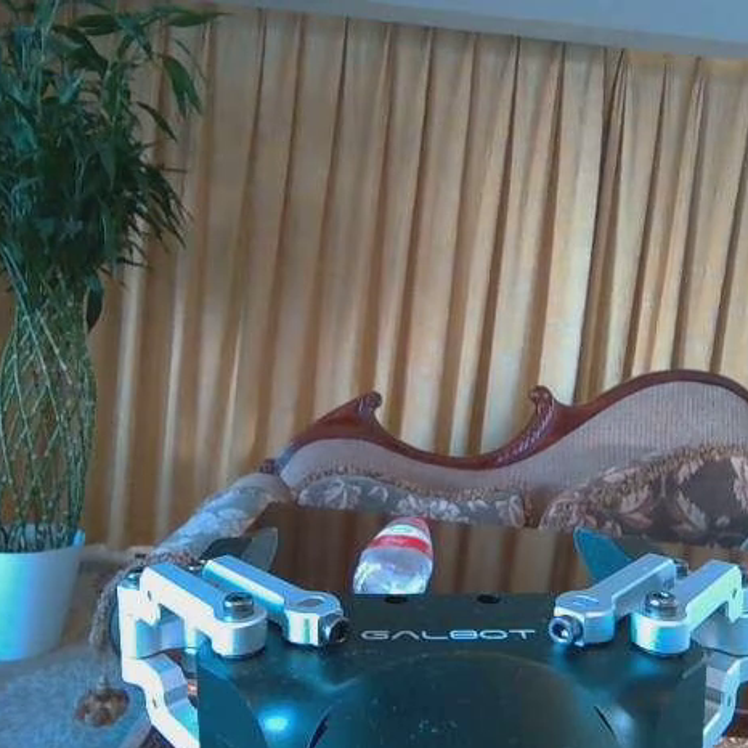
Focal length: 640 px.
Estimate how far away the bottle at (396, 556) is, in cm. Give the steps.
Physical size ~ 7.7 cm
Opposite edges: (358, 556), (434, 556)
Apparent size = 434 - 358 = 76 px
Distance = focal length * physical size / apparent size = 640 * 7.7 / 76 = 64.8 cm
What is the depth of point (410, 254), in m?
2.62
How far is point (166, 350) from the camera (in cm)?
264.5
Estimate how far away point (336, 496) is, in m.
1.82
